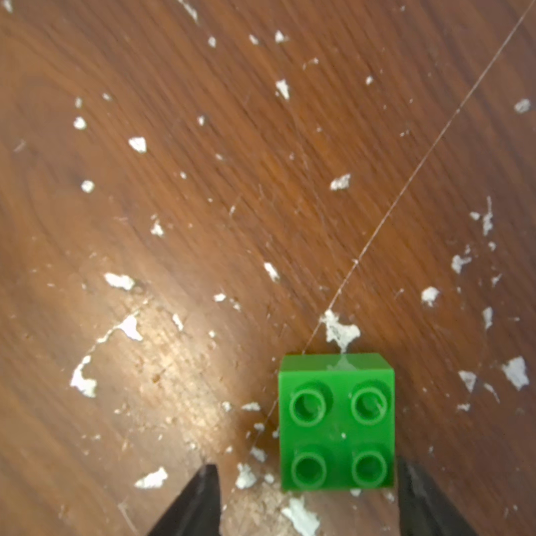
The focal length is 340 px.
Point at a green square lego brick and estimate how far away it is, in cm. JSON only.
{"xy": [335, 388], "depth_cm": 9.2}
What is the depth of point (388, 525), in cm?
11.3
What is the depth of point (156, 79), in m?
0.103
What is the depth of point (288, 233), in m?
0.107
